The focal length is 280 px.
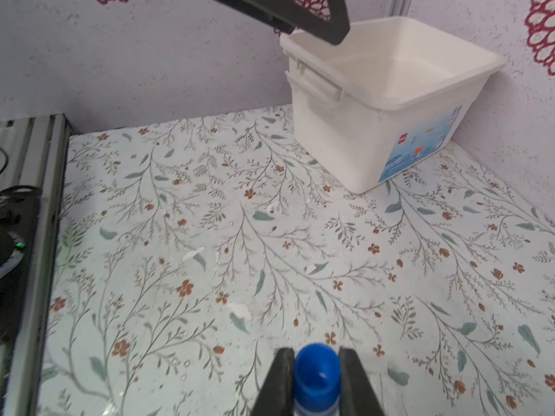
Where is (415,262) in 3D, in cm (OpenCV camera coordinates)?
(19.4, 7.1, 36.6)

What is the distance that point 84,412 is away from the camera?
0.900ft

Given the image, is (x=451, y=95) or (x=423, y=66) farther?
(x=423, y=66)

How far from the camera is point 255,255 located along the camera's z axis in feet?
1.236

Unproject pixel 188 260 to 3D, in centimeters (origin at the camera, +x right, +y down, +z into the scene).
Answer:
(-10.9, 6.2, 37.3)

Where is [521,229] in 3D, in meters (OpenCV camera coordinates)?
(0.399, 0.033, 0.400)

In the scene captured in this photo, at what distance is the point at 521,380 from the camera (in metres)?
0.268

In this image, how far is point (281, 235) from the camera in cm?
39.8

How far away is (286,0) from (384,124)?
227 mm

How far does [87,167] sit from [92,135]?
0.085 m

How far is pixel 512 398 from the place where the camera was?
10.17 inches

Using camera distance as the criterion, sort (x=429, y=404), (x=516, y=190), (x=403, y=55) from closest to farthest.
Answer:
(x=429, y=404) < (x=516, y=190) < (x=403, y=55)

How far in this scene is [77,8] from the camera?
0.491 metres

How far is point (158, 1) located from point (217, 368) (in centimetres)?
55.2

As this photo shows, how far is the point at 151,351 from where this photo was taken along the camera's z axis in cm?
30.5

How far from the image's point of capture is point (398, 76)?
58.6 cm

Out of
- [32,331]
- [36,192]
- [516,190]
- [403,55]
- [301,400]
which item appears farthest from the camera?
[403,55]

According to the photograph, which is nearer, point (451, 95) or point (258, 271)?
point (258, 271)

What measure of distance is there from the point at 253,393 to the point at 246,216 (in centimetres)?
21.3

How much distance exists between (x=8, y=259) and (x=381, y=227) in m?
0.452

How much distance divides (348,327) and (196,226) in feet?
0.786

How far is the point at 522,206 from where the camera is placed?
0.433 metres
